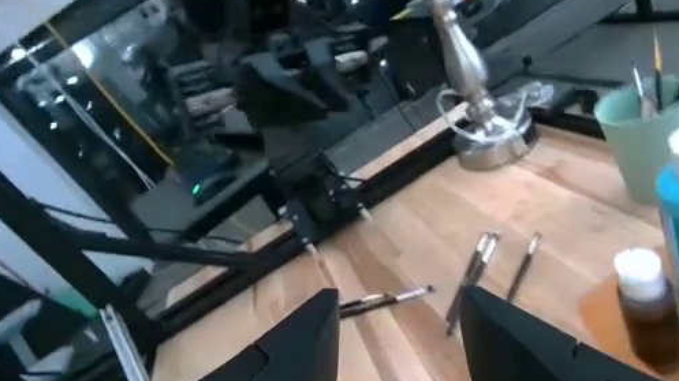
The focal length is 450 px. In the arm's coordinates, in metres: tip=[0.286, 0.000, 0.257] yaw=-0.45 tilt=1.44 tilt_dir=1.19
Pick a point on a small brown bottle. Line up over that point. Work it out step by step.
Small brown bottle: pixel (646, 297)
Spot straight below the gripper: below the picture
Offset right in the picture ≈ 0.094 m
Offset up in the picture ≈ 0.139 m
Picture right, in the arm's axes = (cos(yaw), sin(yaw)) = (cos(-0.45), sin(-0.45)) = (0.900, -0.435)
Picture up, in the arm's axes = (-sin(yaw), cos(yaw)) = (0.435, 0.900)
Move = offset right × picture right + offset up × picture up = 0.094 × (0.900, -0.435) + 0.139 × (0.435, 0.900) = (0.145, 0.084) m
Target = tip + move = (0.286, 0.000) + (0.145, 0.084) = (0.431, 0.084) m
Distance to move = √(0.145² + 0.084²) = 0.168 m
Already lined up (within 0.02 m)? 0.168 ≥ 0.02, so no
